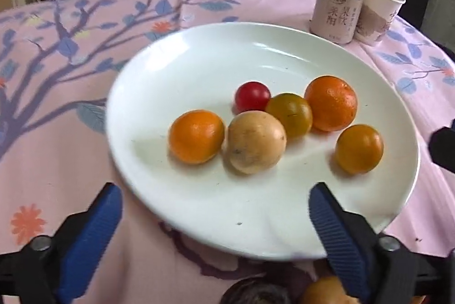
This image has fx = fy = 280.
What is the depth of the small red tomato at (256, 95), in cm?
23.2
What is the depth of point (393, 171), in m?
0.178
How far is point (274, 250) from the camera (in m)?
0.126
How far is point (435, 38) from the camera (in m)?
1.155
